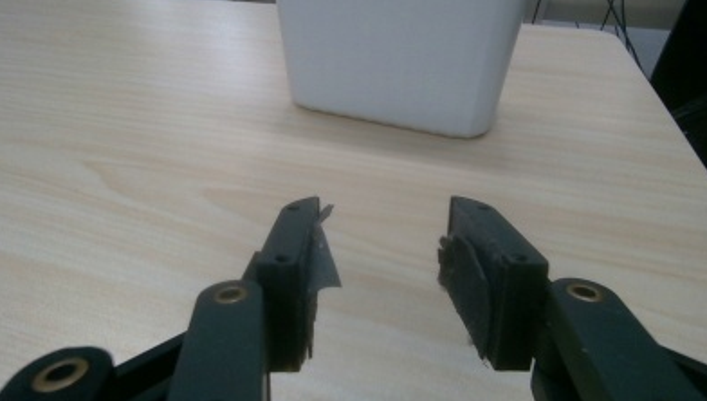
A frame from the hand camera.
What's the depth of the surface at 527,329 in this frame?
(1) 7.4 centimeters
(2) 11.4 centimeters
(1) 7.4 centimeters
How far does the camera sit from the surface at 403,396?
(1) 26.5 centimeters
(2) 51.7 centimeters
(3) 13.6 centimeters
(3) 13.6 centimeters
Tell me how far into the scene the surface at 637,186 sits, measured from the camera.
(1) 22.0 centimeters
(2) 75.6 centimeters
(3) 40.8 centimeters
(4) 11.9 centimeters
(1) 22.0 centimeters
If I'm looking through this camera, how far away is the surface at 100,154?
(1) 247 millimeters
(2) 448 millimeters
(1) 247 millimeters
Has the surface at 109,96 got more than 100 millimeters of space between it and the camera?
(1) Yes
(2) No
(1) Yes
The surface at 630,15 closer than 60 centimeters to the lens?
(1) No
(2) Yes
(1) No
